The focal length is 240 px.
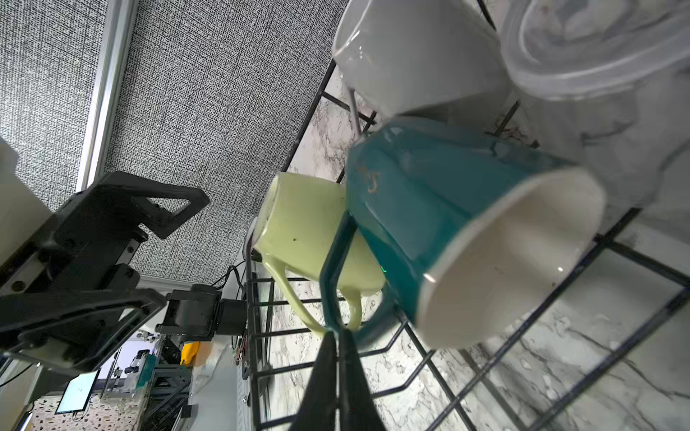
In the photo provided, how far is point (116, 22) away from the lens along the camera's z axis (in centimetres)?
46.8

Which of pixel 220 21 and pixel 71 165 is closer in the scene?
pixel 220 21

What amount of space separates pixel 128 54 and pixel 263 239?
1.980ft

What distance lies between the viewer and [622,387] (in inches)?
4.20

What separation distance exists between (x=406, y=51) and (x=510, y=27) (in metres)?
0.046

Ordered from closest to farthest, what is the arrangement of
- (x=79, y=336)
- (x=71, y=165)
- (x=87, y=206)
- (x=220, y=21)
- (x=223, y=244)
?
(x=79, y=336) → (x=87, y=206) → (x=220, y=21) → (x=71, y=165) → (x=223, y=244)

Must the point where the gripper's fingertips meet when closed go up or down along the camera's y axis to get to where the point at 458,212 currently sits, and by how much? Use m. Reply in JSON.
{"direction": "up", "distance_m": 0.050}

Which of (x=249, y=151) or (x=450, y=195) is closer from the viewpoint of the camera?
(x=450, y=195)

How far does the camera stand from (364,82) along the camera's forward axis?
0.447ft

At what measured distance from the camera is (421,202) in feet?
0.267

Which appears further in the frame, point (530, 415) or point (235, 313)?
point (235, 313)

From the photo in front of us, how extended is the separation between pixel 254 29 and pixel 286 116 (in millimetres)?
183

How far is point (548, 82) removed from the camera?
77 millimetres

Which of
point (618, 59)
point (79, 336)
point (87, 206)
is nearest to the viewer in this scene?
point (618, 59)

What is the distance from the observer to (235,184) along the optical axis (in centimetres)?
68.6

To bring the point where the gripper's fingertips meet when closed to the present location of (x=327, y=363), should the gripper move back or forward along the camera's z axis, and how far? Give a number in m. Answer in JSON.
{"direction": "back", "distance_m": 0.022}

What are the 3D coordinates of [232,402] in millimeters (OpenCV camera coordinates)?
(-205, 358, 477)

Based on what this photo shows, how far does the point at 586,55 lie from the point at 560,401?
14.5cm

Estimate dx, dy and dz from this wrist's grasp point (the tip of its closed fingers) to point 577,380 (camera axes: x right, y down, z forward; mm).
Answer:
(117, 28, 23)

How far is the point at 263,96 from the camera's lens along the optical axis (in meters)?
0.606

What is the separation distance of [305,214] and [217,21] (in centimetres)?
57.3

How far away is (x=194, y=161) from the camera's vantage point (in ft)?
2.065

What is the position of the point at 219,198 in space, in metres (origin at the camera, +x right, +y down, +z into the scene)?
(-0.334, -0.027, 0.691)

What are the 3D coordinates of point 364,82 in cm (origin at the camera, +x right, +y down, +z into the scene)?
(1.6, -6.7, 13.6)

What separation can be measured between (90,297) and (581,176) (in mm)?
246

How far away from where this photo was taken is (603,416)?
10.9 centimetres

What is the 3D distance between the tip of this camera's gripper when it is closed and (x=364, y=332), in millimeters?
17
